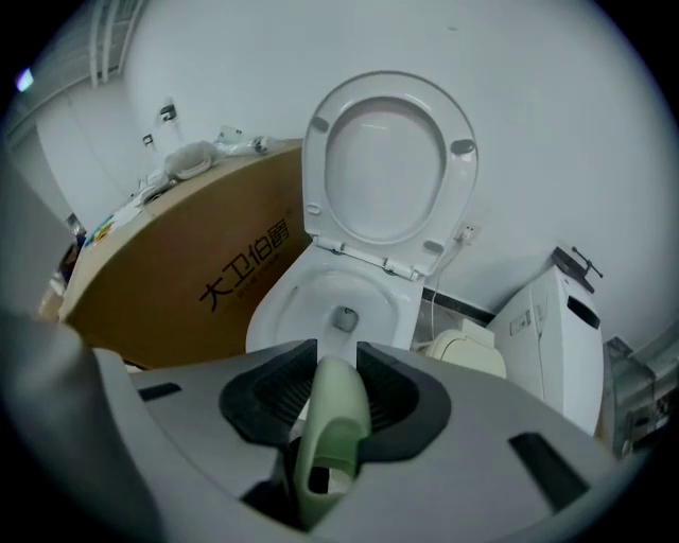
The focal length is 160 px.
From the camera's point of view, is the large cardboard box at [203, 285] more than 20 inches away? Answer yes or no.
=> No.
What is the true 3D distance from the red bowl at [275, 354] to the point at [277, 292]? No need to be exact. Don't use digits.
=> Not visible.
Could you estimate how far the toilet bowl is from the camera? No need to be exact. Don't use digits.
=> Fifteen inches.
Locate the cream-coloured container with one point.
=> [465, 354]
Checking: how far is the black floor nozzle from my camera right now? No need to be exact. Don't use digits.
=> Not in the image.
